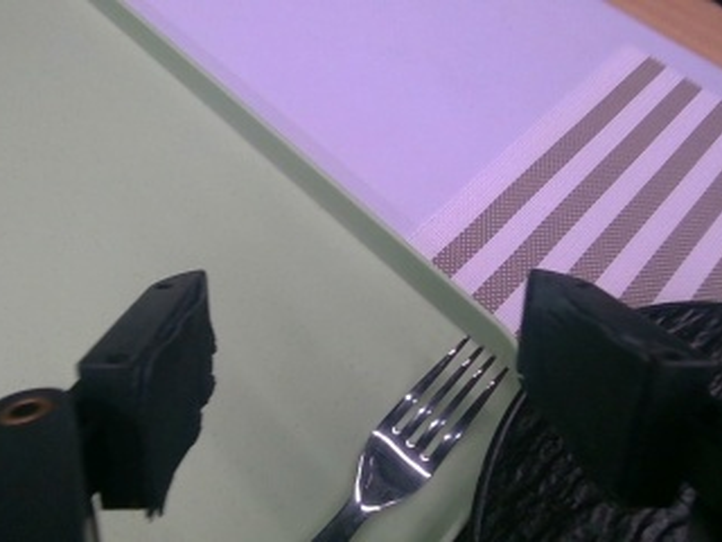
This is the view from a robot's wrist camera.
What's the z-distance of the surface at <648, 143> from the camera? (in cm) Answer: 27.0
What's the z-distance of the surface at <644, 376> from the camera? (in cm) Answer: 7.0
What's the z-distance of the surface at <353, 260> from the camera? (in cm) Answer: 20.9
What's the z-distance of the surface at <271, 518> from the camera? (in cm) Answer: 16.0
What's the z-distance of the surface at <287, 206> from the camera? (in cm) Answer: 21.8
